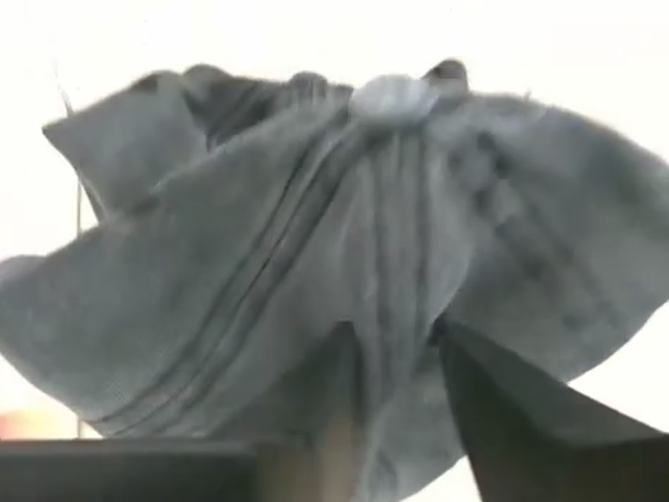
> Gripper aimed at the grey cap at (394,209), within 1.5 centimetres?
no
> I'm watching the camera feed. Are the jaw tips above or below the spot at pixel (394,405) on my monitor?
above
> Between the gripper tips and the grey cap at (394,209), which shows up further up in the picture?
the grey cap at (394,209)
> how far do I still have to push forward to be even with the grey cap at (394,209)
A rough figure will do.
0.02 metres
